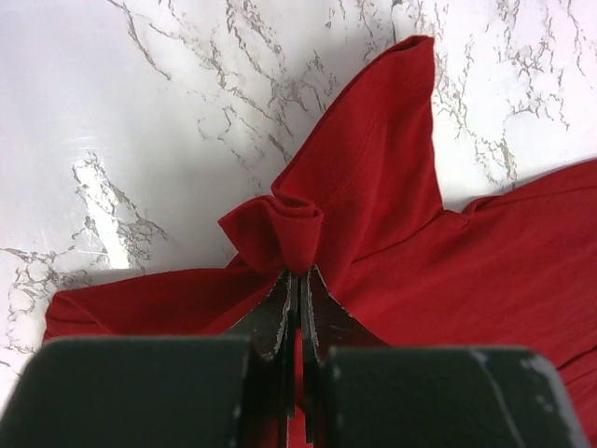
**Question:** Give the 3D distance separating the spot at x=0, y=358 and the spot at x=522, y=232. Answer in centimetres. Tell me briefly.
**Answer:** 29.8 centimeters

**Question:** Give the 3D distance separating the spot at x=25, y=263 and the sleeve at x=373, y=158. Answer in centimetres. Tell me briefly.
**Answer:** 16.3 centimeters

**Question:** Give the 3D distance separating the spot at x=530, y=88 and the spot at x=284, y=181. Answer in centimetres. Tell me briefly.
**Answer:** 16.7 centimeters

